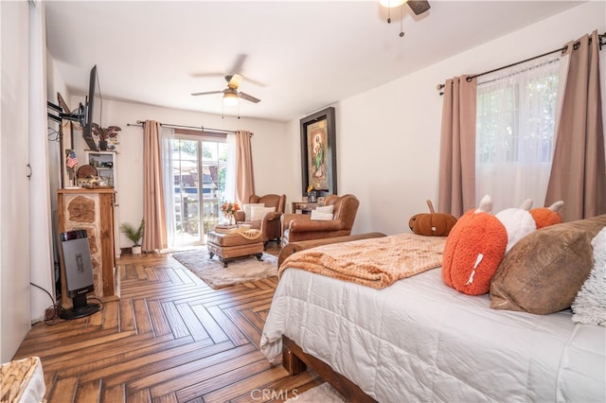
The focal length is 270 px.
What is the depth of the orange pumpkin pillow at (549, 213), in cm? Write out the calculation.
Edge pixels: (530, 213), (564, 203)
Actual span ≈ 16.6 cm
Span in the image = √((564 − 530)² + (213 − 203)²) = 35 px
Depth = focal length × actual span / span in the image = 270 × 16.6 / 35 = 128.1 cm
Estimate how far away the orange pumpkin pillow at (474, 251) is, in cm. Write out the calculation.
Edge pixels: (489, 195), (448, 286)
Actual span ≈ 34.4 cm
Span in the image = √((489 − 448)² + (286 − 195)²) = 100 px
Depth = focal length × actual span / span in the image = 270 × 34.4 / 100 = 92.9 cm
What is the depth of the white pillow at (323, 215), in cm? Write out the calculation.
Edge pixels: (311, 214), (333, 216)
Actual span ≈ 31.1 cm
Span in the image = √((333 − 311)² + (216 − 214)²) = 22 px
Depth = focal length × actual span / span in the image = 270 × 31.1 / 22 = 381.7 cm
